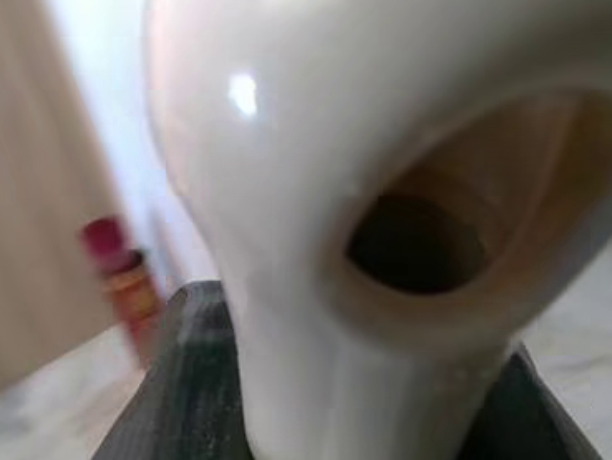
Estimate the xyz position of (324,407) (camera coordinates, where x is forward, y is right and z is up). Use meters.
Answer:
(0.056, 0.001, -0.015)

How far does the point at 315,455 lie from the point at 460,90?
3.3 centimetres

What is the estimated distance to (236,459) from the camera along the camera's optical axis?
0.199 feet

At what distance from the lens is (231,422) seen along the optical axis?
6.3cm

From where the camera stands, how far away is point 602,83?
0.183 feet

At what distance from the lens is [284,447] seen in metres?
0.060

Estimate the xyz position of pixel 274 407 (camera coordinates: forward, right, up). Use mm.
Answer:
(58, -3, -15)

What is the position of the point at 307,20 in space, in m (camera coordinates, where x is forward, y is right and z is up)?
(0.051, 0.000, 0.015)

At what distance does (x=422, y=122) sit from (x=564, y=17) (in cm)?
1.2

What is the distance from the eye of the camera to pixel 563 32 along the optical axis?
0.051 metres

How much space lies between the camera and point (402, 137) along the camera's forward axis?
2.15 inches

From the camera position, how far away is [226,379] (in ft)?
0.218

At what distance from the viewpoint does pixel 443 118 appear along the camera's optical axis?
55mm

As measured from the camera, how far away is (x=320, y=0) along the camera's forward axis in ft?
0.166
